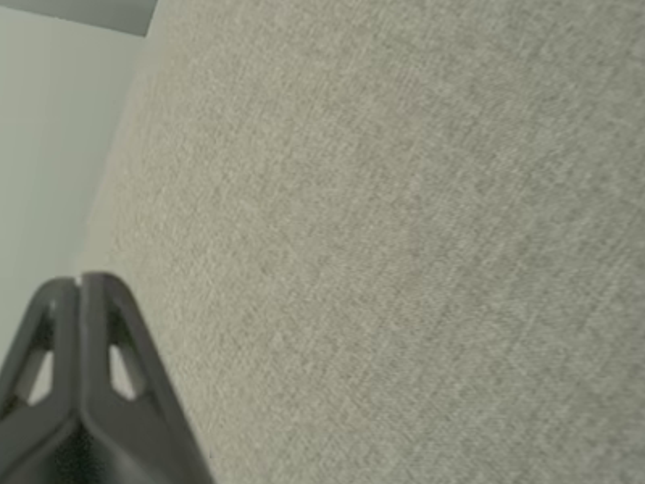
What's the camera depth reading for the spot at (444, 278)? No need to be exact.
0.21 m

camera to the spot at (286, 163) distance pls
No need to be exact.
0.28 m

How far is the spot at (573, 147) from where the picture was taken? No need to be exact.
0.19 m

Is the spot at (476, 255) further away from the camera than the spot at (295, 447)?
Nope

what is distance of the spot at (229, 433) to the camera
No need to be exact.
0.28 m

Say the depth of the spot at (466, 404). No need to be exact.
0.20 m

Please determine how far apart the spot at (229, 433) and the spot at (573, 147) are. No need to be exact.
0.15 m

